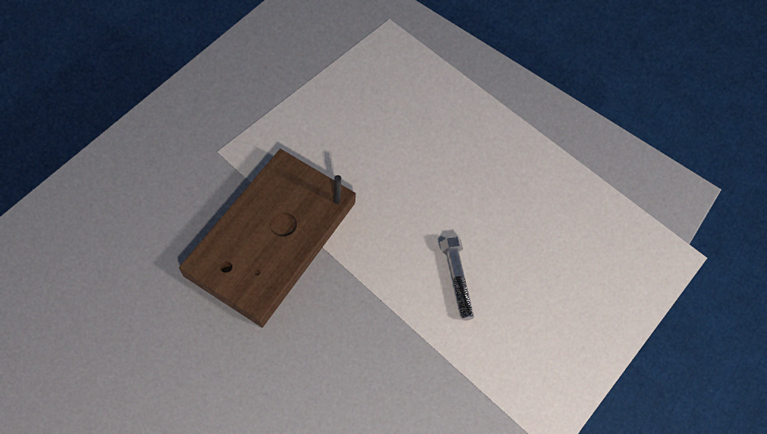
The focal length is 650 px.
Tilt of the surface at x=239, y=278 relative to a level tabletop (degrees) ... 0 deg
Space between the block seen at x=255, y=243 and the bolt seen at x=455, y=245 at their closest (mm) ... 95 mm
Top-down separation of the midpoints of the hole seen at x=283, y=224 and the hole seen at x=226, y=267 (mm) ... 66 mm
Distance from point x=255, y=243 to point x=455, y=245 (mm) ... 190 mm
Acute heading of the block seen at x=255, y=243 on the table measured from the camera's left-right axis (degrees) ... 58 deg
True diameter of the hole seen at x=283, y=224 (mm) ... 26 mm
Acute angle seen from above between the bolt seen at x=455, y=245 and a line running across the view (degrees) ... 81 deg
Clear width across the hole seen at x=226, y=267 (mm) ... 11 mm
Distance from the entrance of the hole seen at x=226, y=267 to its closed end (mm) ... 13 mm
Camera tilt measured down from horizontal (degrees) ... 63 deg
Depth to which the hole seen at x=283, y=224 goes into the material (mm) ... 6 mm
